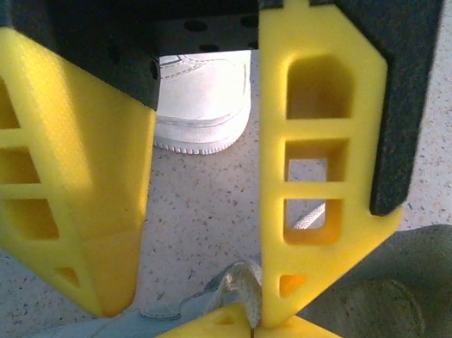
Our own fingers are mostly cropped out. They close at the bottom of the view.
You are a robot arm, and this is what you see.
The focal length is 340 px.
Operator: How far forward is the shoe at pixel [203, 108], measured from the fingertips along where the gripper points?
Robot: 15.6 centimeters
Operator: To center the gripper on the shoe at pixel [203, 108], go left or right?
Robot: left
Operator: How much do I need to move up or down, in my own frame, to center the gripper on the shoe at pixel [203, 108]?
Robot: 2.8 centimeters up
